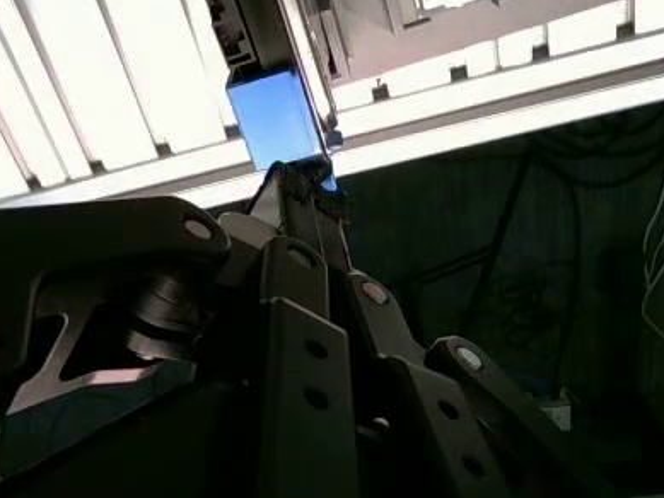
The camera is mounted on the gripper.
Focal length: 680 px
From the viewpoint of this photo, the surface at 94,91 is 13 inches away.
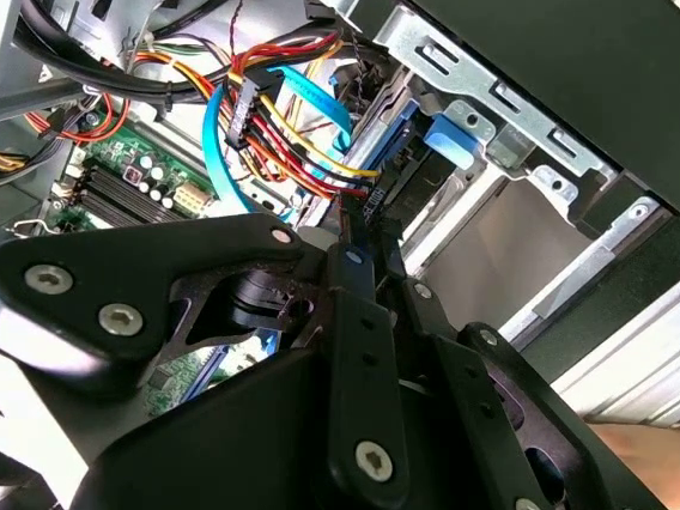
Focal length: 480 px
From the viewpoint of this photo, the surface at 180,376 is 16 inches away.
